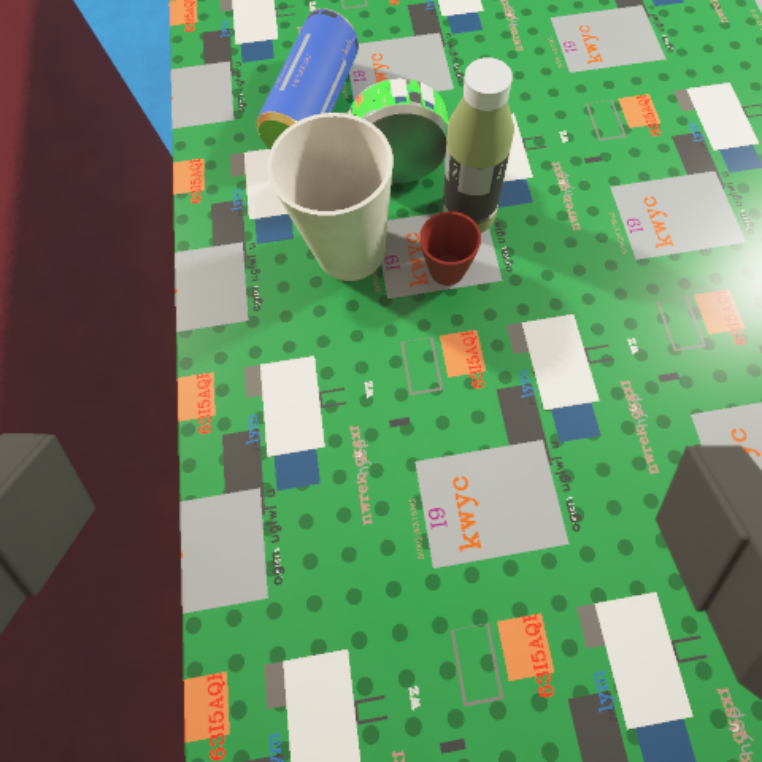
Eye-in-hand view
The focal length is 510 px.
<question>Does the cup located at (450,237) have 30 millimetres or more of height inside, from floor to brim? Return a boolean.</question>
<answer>True</answer>
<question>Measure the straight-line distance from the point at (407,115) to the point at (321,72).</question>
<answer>116 millimetres.</answer>
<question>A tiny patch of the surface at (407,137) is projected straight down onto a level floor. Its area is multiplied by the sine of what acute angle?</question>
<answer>0 degrees.</answer>
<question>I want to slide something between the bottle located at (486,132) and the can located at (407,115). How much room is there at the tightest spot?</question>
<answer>16 millimetres.</answer>
